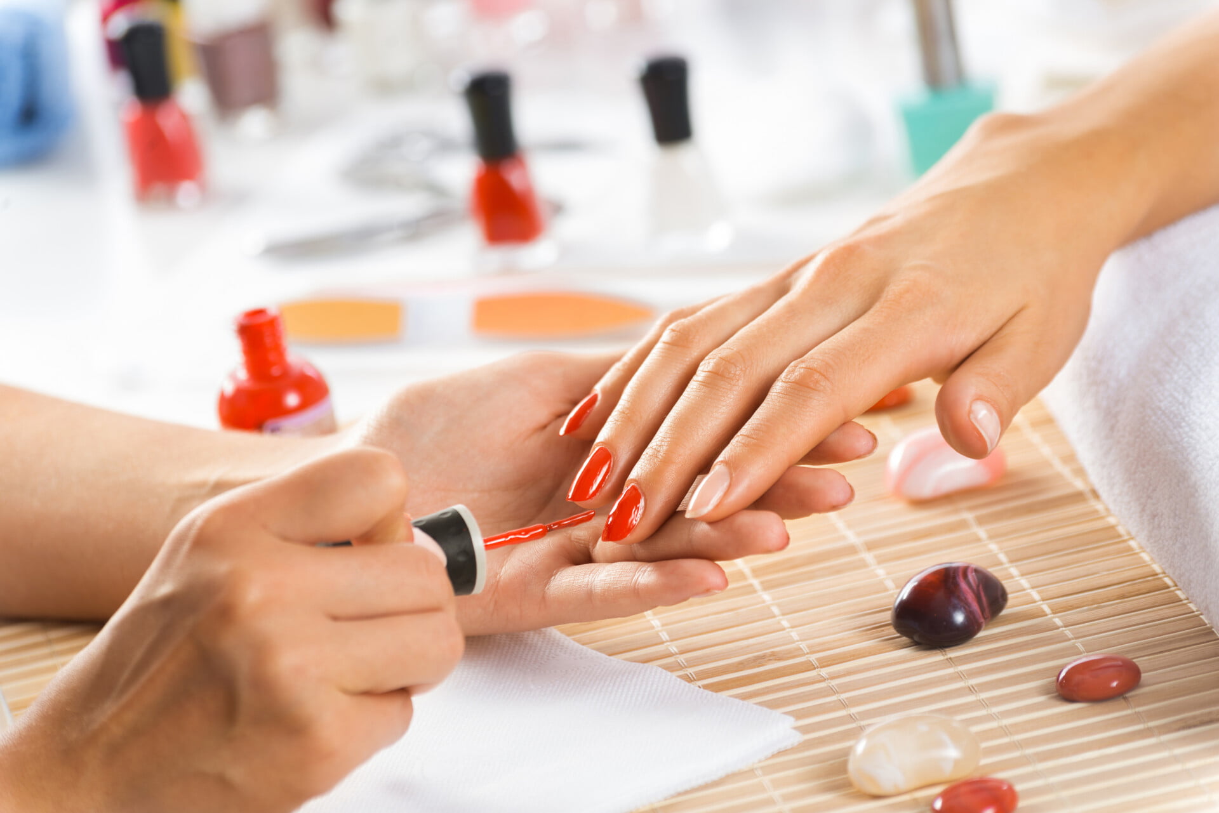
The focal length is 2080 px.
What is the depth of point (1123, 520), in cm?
63.5
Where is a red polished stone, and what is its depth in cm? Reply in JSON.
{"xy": [947, 603], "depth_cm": 59.3}
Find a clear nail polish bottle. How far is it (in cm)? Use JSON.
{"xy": [680, 168], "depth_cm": 86.3}
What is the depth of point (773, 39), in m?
0.936
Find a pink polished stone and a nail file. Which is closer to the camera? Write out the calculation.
Pink polished stone: pixel (936, 467), depth ≈ 66.3 cm
Nail file: pixel (462, 316), depth ≈ 81.7 cm
Compare the depths: 66.3 < 81.7
Answer: pink polished stone
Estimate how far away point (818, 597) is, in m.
0.628
